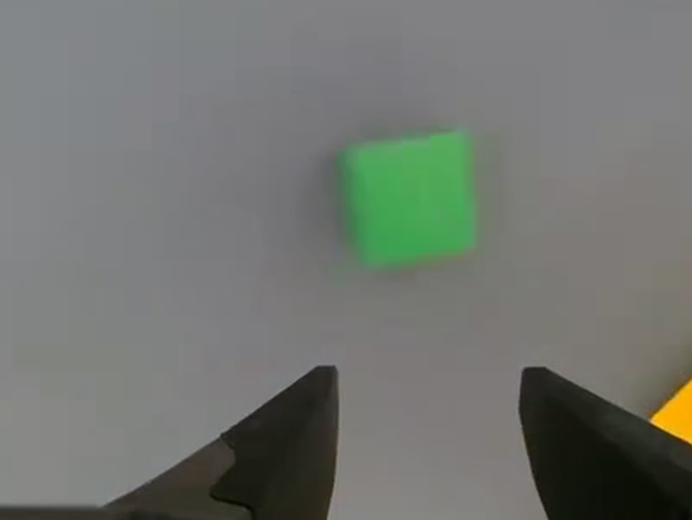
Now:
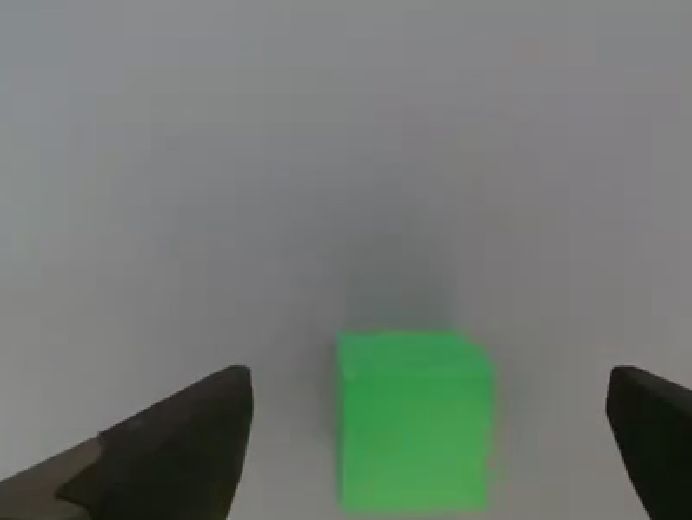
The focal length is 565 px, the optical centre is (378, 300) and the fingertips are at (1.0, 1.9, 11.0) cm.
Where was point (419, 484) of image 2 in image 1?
[426, 239]
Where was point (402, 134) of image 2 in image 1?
out of view
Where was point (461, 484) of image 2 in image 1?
[457, 234]
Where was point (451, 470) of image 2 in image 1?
[448, 224]
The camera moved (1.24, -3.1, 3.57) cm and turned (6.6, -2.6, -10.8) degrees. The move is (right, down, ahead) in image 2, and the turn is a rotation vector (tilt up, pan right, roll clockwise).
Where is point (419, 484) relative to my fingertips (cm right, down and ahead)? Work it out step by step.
Same point in image 1: (426, 239)
Lens distortion: small
With the camera's turn undone = (426, 239) rotated by (-6.6, 2.6, 10.8) degrees = (456, 316)
Disparity in y = 316 - 484 = -168 px
Pixels from centre = 316 - 300 = 16 px
Depth = (focal length * move down - pixels from centre * move ahead) / disparity = (565 * (-3.1) - 16 * 3.57) / (-168) = (-1751.5 - 57.12) / (-168) = -1808.62 / (-168) = 10.8 cm
Right of the camera = (x - centre x) * depth / focal length = (419 - 378) * 10.8 / 565 = 0.8 cm
Down from the camera = (y - centre y) * depth / focal length = (484 - 300) * 10.8 / 565 = 3.5 cm
Offset = (right, down, depth) - fingertips = (0.8, 3.5, 10.8) - (1.0, 1.9, 11.0) = (-0.2, 1.6, -0.2) cm
Would the fingertips close on that exact spot? maybe
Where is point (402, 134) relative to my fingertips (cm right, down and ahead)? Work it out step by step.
Same point in image 1: out of view, so can't triangulate
Depth ≈ 12.8 cm
Right of the camera = (x - centre x) * depth / focal length = (402 - 378) * 12.8 / 565 = 0.5 cm
Down from the camera = (y - centre y) * depth / focal length = (134 - 300) * 12.8 / 565 = -3.8 cm
Offset = (right, down, depth) - fingertips = (0.5, -3.8, 12.8) - (1.0, 1.9, 11.0) = (-0.5, -5.7, 1.8) cm
Would the fingertips close on that exact spot? no
